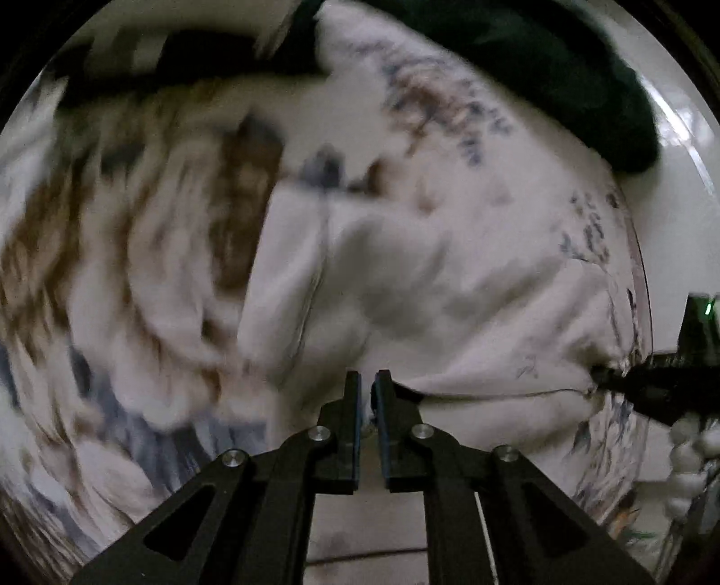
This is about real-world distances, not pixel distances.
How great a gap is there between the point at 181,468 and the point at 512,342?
0.236m

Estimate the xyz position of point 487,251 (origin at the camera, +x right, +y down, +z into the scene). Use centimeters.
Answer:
(9.4, -4.0, 18.9)

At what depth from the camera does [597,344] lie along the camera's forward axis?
18.9 centimetres

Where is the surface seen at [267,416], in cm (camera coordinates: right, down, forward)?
(-5.0, 5.9, 13.2)

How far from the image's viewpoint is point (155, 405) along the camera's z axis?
114 mm

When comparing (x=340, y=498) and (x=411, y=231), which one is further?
(x=411, y=231)

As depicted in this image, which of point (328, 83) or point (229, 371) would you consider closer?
point (229, 371)

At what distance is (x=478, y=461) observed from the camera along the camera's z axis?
0.206 ft

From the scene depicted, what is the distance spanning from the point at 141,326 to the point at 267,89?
0.208 metres

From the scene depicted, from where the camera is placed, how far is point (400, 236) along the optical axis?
16.4 cm

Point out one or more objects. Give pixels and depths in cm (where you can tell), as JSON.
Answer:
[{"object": "dark green garment", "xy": [563, 76]}, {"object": "small white garment", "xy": [450, 289], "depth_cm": 17.5}, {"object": "glossy floor", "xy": [679, 149]}]

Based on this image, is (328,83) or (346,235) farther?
(328,83)

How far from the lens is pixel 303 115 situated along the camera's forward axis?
0.177m

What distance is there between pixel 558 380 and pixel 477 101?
321 mm

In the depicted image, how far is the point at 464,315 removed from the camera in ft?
0.579

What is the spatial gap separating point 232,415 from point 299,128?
7.88 inches

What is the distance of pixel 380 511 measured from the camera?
122 mm

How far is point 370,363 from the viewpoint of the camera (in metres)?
0.157
